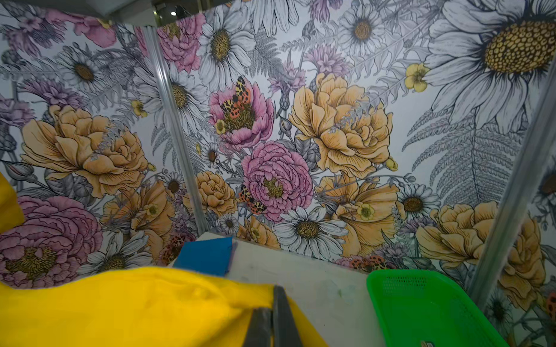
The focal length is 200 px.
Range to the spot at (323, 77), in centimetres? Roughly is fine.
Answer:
65
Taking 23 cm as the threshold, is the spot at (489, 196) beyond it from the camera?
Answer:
yes
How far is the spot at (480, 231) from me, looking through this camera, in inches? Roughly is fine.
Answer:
24
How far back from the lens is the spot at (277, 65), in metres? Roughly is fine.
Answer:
0.70
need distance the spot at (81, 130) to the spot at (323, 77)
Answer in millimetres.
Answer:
816
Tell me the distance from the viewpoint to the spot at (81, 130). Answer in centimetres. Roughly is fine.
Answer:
66
